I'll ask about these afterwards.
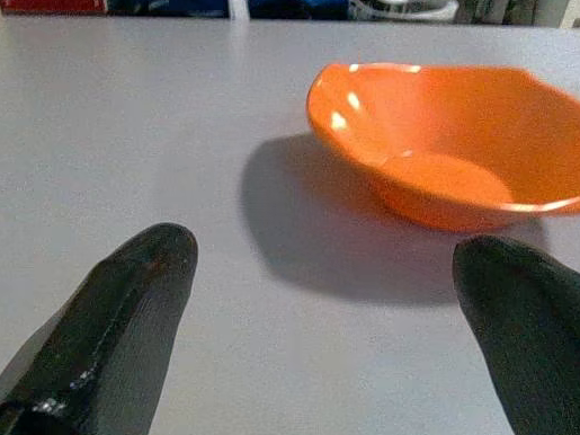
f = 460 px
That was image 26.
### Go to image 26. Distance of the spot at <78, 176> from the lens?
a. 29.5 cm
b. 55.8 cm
a.

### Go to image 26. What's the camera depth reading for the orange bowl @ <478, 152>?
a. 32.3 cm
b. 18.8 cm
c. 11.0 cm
a.

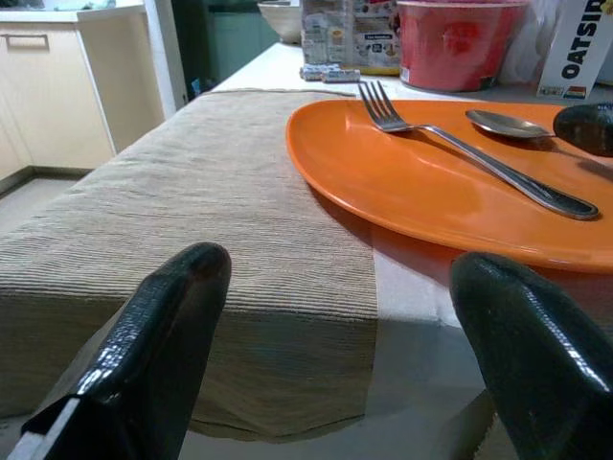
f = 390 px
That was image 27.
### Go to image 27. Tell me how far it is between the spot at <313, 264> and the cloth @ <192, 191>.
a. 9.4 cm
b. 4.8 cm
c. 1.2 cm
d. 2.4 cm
a.

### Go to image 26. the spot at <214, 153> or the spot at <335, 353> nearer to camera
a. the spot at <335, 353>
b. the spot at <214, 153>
a.

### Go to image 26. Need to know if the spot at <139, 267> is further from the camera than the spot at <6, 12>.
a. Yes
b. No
b.

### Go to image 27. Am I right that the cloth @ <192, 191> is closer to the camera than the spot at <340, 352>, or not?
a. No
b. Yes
a.

